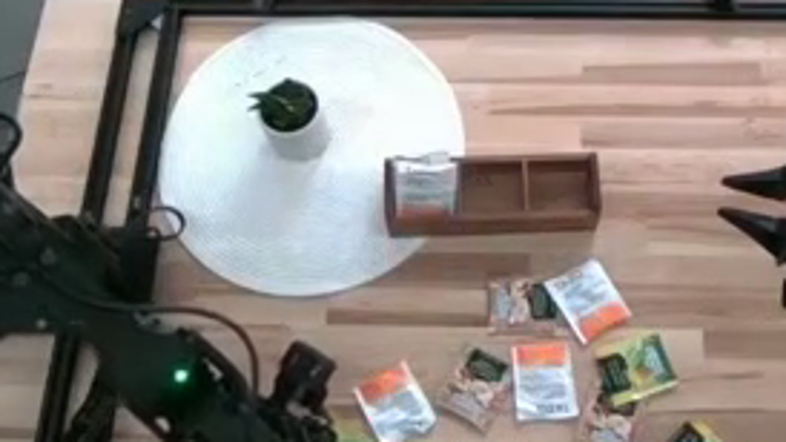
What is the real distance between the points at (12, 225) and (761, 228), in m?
0.647
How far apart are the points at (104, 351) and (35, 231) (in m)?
0.118
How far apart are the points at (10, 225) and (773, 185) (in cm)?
67.4
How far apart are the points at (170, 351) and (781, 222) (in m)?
0.559
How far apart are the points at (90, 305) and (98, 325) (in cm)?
1.9
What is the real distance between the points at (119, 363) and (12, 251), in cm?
13.1
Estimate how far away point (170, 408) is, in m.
0.760
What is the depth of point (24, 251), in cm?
66.5
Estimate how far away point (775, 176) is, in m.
0.895
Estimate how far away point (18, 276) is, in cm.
66.9
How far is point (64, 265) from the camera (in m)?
0.687
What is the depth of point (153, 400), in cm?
75.1
